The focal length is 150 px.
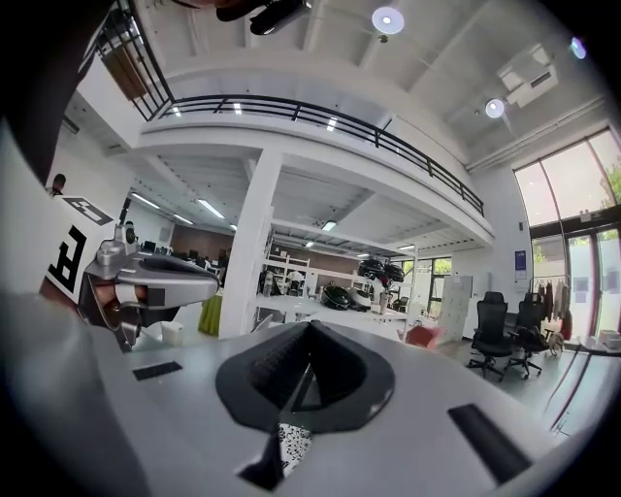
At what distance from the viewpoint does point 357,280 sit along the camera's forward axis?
4.475 feet

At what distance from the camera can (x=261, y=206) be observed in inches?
50.01

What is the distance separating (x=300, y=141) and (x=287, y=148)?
16.2 centimetres

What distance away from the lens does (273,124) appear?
116.5cm

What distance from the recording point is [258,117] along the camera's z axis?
44.77 inches

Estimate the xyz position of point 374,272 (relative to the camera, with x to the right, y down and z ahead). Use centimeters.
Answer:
(63.7, 23.3, 141.1)

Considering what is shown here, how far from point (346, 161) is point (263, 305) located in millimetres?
1754

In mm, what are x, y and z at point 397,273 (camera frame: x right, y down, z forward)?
(971, 269, 1503)

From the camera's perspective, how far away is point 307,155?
54.28 inches

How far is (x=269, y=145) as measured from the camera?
1.30 meters

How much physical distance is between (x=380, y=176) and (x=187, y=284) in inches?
76.74

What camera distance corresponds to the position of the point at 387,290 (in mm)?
1400

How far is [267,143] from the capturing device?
1.30m

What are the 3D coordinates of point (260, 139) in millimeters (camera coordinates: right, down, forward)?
(-539, -1165, 1279)

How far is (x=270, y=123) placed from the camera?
3.805ft
